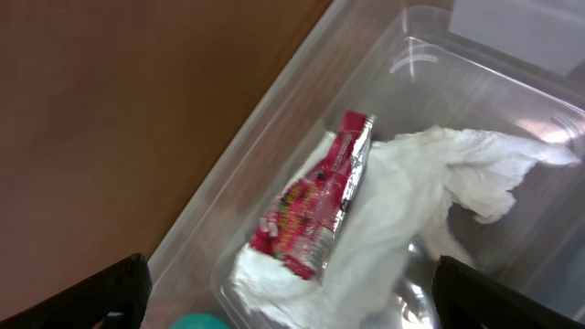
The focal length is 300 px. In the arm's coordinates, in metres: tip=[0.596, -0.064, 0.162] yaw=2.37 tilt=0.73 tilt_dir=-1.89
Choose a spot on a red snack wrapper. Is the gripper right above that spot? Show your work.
Red snack wrapper: at (299, 227)
Where the gripper would land: (358, 247)
Error right in the picture ≈ -0.044 m
Error up in the picture ≈ 0.014 m
Picture right, in the arm's axes = (cos(yaw), sin(yaw)) = (cos(2.37), sin(2.37)) = (-0.717, 0.697)
Picture up, in the arm's axes = (-sin(yaw), cos(yaw)) = (-0.697, -0.717)
Move = error right × picture right + error up × picture up = -0.044 × (-0.717, 0.697) + 0.014 × (-0.697, -0.717) = (0.022, -0.041) m
New position = tip + move = (0.596, -0.064) + (0.022, -0.041) = (0.618, -0.105) m
Distance to move = √(0.022² + (-0.041)²) = 0.047 m
Lined up (within 0.02 m)? 0.047 ≥ 0.02, so no
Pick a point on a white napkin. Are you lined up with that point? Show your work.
White napkin: at (441, 165)
Where the gripper would land: (358, 247)
Error right in the picture ≈ 0.062 m
Error up in the picture ≈ 0.057 m
Picture right, in the arm's axes = (cos(yaw), sin(yaw)) = (cos(2.37), sin(2.37)) = (-0.717, 0.697)
Picture up, in the arm's axes = (-sin(yaw), cos(yaw)) = (-0.697, -0.717)
Move = error right × picture right + error up × picture up = 0.062 × (-0.717, 0.697) + 0.057 × (-0.697, -0.717) = (-0.084, 0.002) m
New position = tip + move = (0.596, -0.064) + (-0.084, 0.002) = (0.512, -0.062) m
Distance to move = √((-0.084)² + 0.002²) = 0.084 m
Lined up (within 0.02 m)? 0.084 ≥ 0.02, so no
